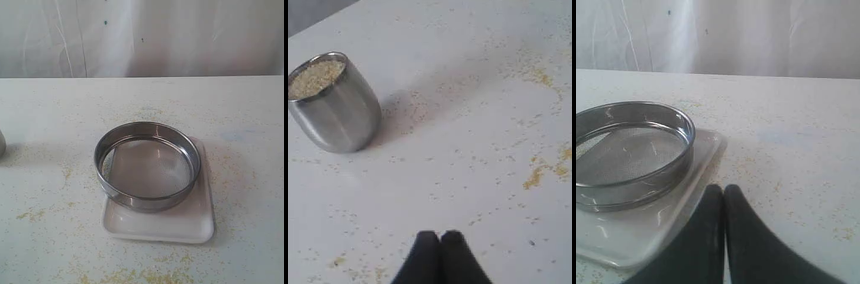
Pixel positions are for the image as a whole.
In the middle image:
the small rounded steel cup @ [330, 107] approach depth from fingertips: 23.4 cm.
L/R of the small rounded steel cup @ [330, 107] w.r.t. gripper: Left.
